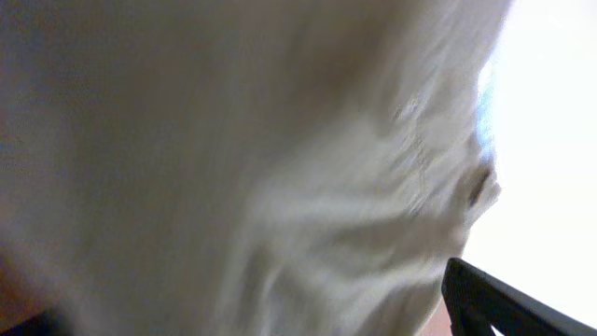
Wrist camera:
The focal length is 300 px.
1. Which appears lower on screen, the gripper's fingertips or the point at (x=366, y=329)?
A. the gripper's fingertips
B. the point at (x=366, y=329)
B.
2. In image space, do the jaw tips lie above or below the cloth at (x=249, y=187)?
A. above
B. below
B.
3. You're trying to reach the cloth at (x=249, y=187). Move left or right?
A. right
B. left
B.
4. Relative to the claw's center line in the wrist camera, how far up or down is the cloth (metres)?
0.008m up.
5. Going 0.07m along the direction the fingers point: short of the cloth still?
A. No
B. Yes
A.
